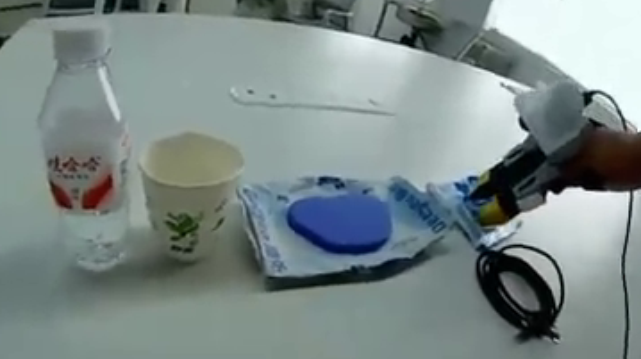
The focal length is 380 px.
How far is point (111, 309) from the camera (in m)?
0.24
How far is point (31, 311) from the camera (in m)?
0.22
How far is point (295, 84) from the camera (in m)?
0.61
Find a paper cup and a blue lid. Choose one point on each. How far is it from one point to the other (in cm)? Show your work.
Paper cup: at (188, 168), depth: about 27.8 cm
Blue lid: at (343, 222), depth: about 34.1 cm
Gap in the image plane: about 13.4 cm
Depth gap = 34.1 - 27.8 = 6.3 cm
Straight-line distance = sqrt(gap in the image plane^2 + depth gap^2) = sqrt(13.4^2 + 6.3^2) = 14.8 cm
